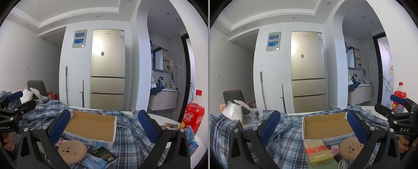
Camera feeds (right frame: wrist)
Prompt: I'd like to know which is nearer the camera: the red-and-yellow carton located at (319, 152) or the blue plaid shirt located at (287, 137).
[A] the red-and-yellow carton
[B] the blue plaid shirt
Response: [A] the red-and-yellow carton

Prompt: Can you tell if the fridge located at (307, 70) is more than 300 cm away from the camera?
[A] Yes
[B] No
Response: [B] No

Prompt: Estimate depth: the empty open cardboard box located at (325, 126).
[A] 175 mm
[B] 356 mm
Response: [B] 356 mm

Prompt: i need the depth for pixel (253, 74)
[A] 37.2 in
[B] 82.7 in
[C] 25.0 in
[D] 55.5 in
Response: [D] 55.5 in

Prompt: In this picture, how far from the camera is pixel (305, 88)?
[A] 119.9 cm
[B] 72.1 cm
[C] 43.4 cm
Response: [A] 119.9 cm

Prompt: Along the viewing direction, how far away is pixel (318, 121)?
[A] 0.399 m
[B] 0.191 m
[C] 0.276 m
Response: [A] 0.399 m

